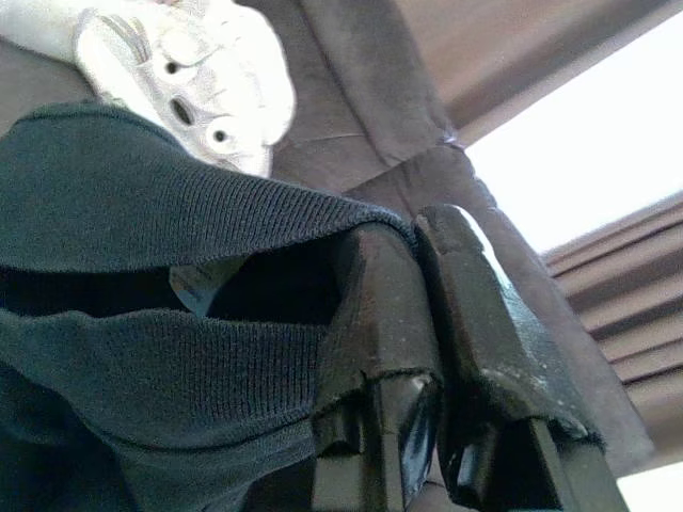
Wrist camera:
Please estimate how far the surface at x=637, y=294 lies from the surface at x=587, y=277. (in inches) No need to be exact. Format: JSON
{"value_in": 5}
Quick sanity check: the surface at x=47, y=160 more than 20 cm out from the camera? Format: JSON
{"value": false}
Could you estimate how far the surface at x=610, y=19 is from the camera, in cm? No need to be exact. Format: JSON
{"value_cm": 98}
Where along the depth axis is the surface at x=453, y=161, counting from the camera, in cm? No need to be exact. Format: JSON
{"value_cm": 102}
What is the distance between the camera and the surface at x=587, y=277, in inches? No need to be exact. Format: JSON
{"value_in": 43}
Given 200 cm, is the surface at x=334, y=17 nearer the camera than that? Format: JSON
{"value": true}
